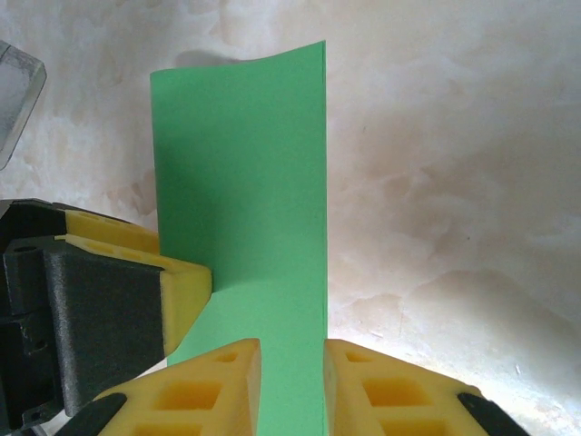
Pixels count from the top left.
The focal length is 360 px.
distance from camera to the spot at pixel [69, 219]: 17.0cm
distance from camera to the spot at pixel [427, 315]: 11.6cm
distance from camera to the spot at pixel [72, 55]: 26.4cm
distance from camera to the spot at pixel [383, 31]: 11.6cm
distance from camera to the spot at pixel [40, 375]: 12.1cm
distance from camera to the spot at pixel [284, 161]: 14.6cm
